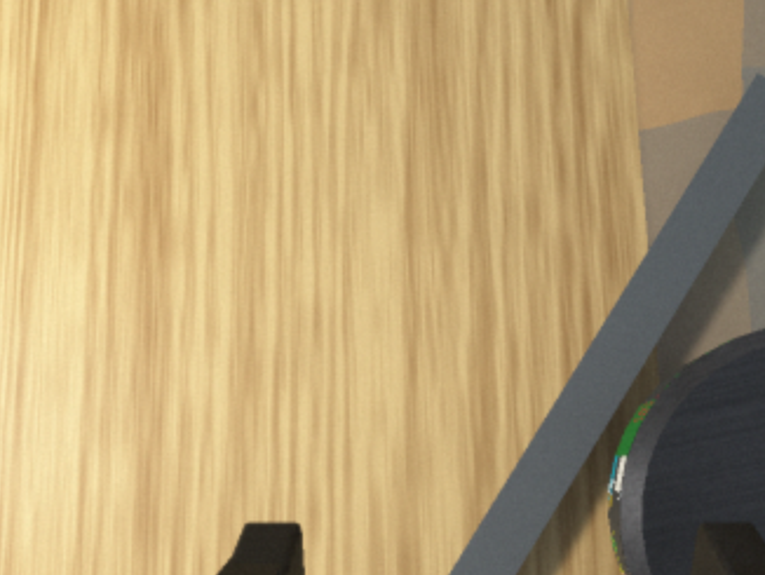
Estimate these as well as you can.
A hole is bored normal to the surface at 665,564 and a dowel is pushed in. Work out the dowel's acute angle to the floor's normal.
0 deg
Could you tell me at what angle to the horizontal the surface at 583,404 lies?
0 deg
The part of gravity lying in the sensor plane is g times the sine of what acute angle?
17 deg
